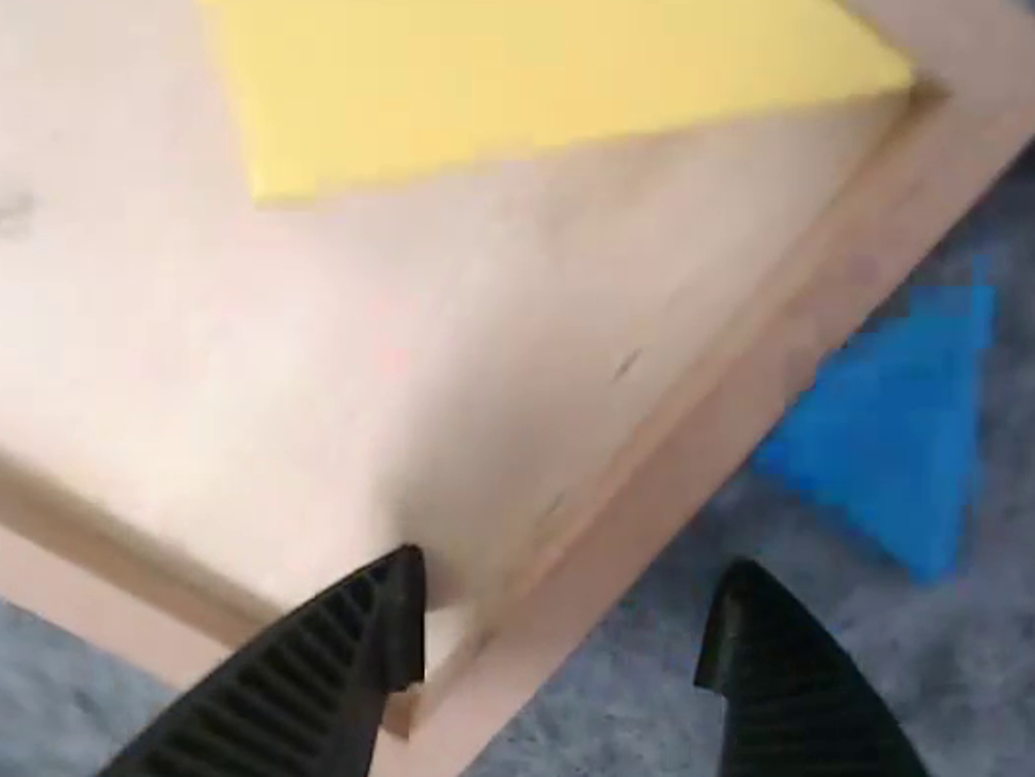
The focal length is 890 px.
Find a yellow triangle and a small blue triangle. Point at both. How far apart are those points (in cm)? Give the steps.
Yellow triangle: at (509, 61), depth ~ 9.5 cm
Small blue triangle: at (891, 433), depth ~ 10.8 cm
Difference across the image ~ 6.1 cm
Depth difference = 10.8 - 9.5 = 1.3 cm
Distance = sqrt(difference across the image**2 + depth difference**2) = sqrt(6.1**2 + 1.3**2) = 6.2 cm
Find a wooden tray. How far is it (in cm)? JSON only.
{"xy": [691, 490], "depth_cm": 11.0}
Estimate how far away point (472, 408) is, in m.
0.11
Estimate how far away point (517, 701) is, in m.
0.12
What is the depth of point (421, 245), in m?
0.10
